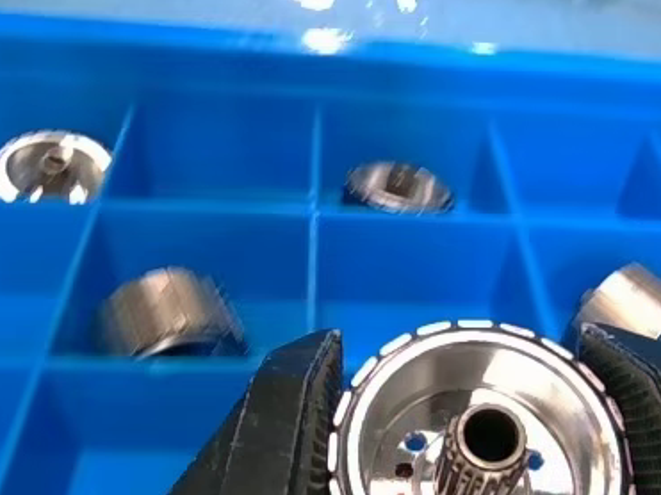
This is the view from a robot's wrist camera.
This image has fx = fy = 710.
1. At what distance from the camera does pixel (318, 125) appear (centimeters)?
20.9 centimeters
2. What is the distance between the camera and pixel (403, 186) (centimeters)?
20.6 centimeters
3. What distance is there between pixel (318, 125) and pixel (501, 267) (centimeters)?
6.8 centimeters
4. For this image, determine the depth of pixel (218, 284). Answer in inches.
7.5 inches
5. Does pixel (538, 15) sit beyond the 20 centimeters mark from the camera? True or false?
true
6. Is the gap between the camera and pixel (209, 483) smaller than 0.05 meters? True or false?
false
